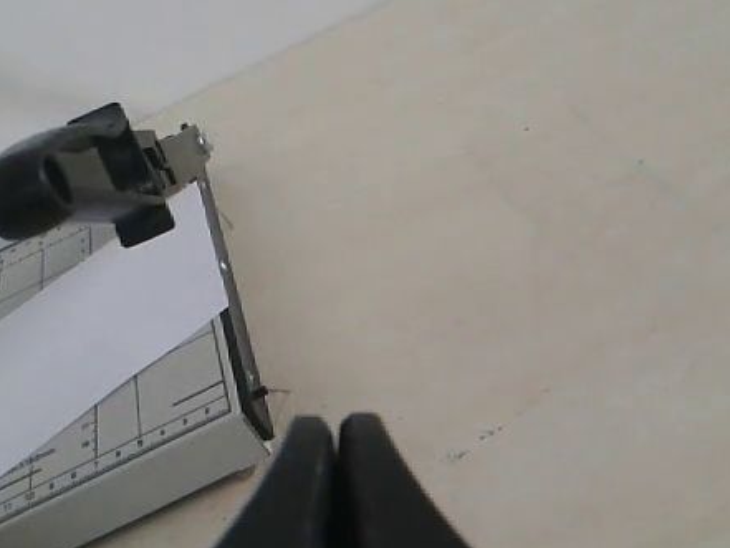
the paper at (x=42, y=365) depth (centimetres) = 38.6
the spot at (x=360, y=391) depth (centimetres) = 35.6
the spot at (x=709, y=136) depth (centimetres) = 39.0
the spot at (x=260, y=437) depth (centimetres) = 33.7
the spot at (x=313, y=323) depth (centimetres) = 39.5
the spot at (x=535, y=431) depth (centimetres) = 31.4
